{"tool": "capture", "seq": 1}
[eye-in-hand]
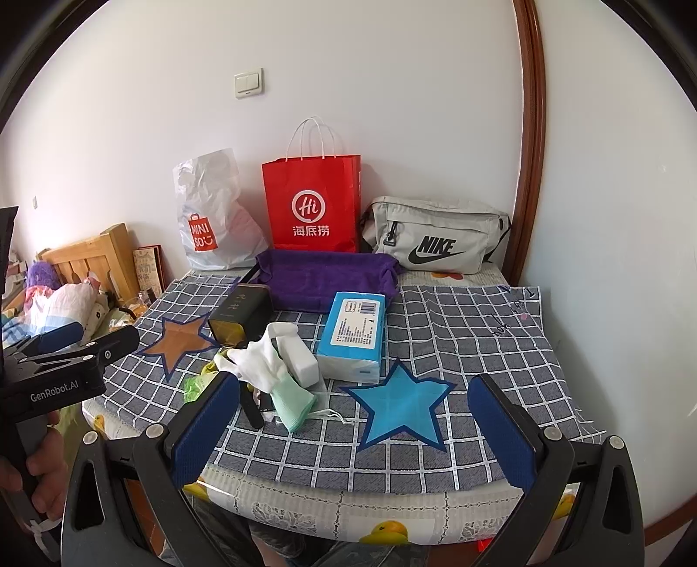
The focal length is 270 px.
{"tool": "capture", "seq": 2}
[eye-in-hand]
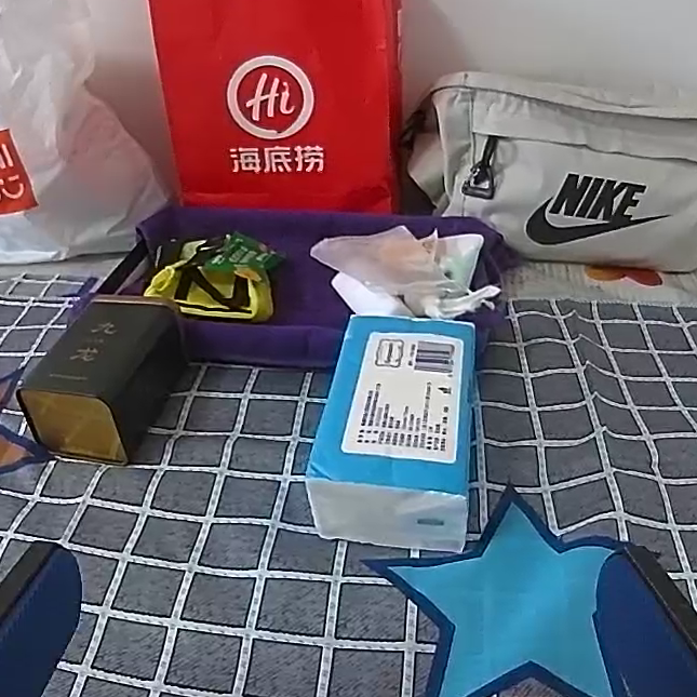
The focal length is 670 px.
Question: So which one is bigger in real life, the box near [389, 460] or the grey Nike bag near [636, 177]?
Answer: grey Nike bag

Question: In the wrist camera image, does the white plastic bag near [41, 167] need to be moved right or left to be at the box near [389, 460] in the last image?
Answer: right

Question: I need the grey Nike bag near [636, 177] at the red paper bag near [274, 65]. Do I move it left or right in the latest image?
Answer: left

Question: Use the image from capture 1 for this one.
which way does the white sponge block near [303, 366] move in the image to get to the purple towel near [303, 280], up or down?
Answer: up

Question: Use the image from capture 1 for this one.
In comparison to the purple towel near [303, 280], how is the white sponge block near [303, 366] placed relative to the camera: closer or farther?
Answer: closer

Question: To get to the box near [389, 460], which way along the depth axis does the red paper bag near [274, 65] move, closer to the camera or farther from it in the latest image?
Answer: closer

